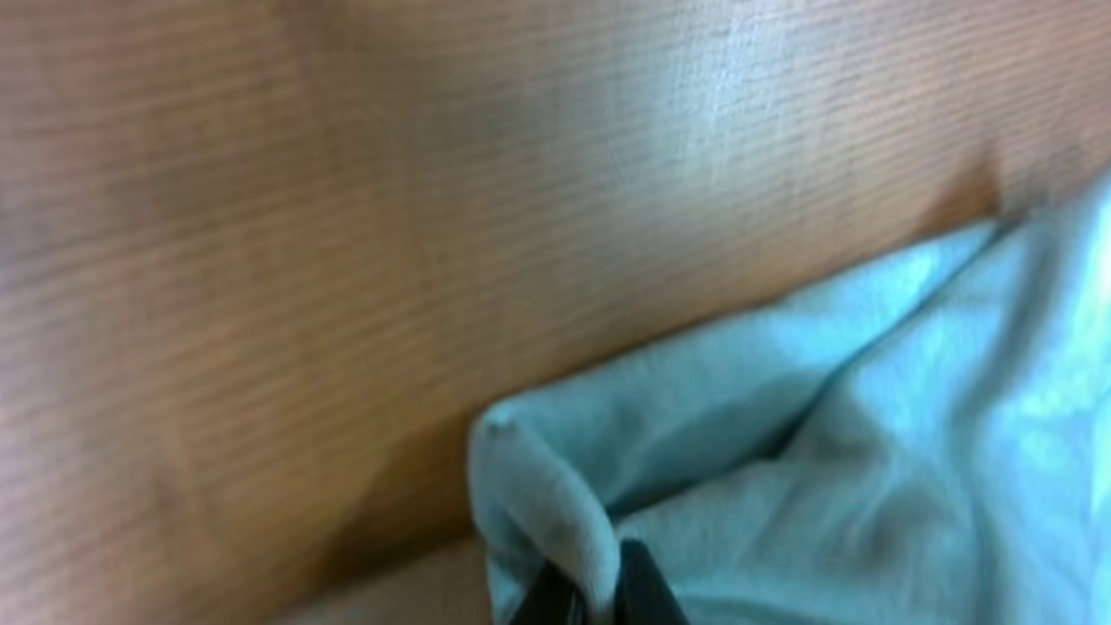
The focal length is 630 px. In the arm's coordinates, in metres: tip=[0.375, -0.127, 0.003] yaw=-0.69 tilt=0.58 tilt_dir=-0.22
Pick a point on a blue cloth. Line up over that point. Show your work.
Blue cloth: pixel (566, 512)
Spot straight below the gripper: (550, 521)
Gap right in the picture ≈ -0.007 m (measured parallel to the ground, though from here the point appears right of the landing spot)
Gap up in the picture ≈ 0.012 m
Picture right, in the arm's axes = (cos(yaw), sin(yaw)) = (cos(-0.69), sin(-0.69)) = (0.771, -0.637)
Picture up, in the arm's axes = (-sin(yaw), cos(yaw)) = (0.637, 0.771)
Move = gap right * picture right + gap up * picture up = -0.007 * (0.771, -0.637) + 0.012 * (0.637, 0.771) = (0.002, 0.014) m
Target = tip + move = (0.375, -0.127) + (0.002, 0.014) = (0.377, -0.113) m
Distance to move = sqrt(0.002^2 + 0.014^2) = 0.014 m
Already lined up (within 0.02 m)? 0.014 < 0.02, so yes
